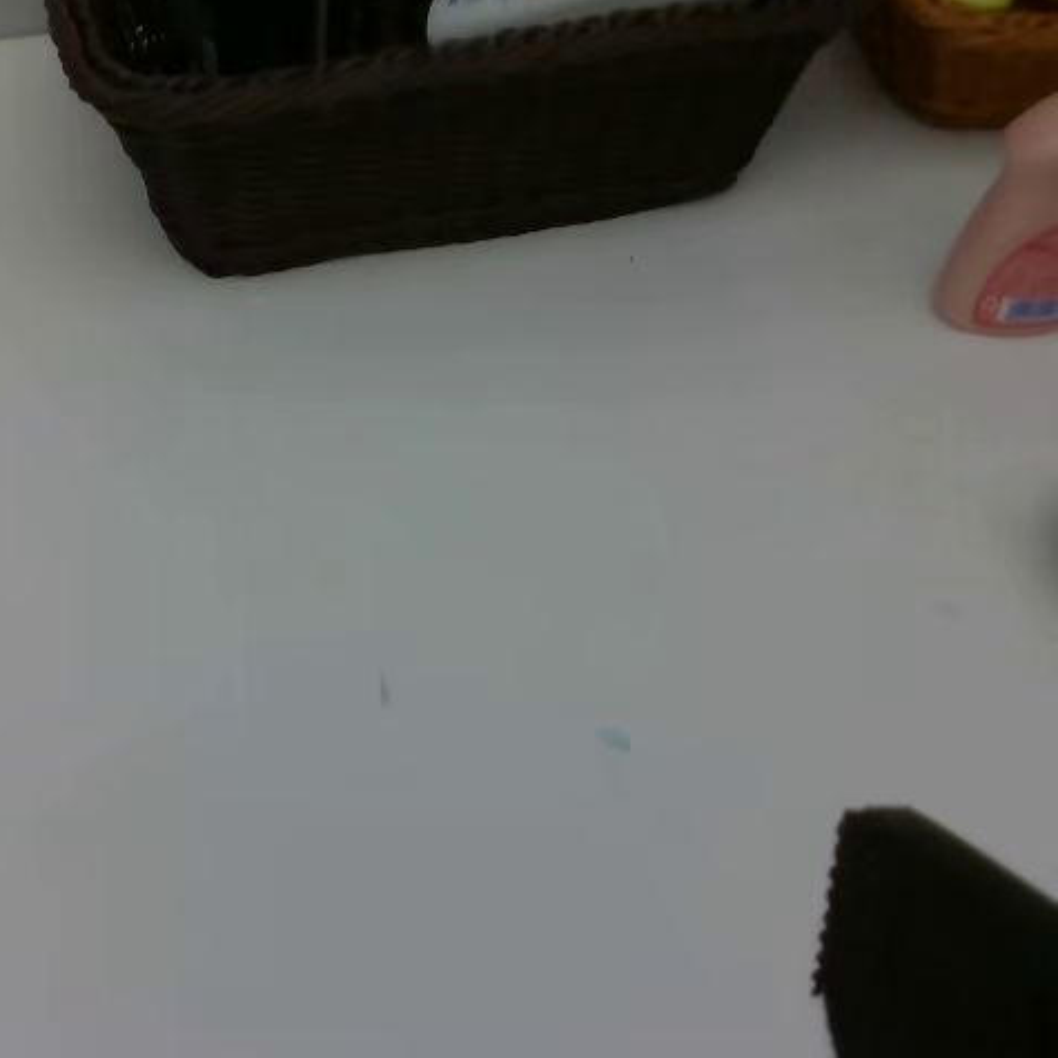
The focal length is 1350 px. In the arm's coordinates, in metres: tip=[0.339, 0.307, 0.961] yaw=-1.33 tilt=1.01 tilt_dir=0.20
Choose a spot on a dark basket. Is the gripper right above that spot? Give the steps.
Dark basket: at (435, 145)
Where the gripper would land: below the image
Offset right in the image ≈ 0.040 m
Offset up in the image ≈ 0.355 m
Image right, in the arm's axes = (cos(yaw), sin(yaw)) = (cos(-1.33), sin(-1.33)) = (0.238, -0.971)
Image up, in the arm's axes = (-sin(yaw), cos(yaw)) = (0.971, 0.238)
Move = offset right × image right + offset up × image up = 0.040 × (0.238, -0.971) + 0.355 × (0.971, 0.238) = (0.354, 0.046) m
Goal = tip + move = (0.339, 0.307) + (0.354, 0.046) = (0.693, 0.353) m
Length of the move = √(0.354² + 0.046²) = 0.357 m
Lined up (within 0.02 m)? 0.357 ≥ 0.02, so no
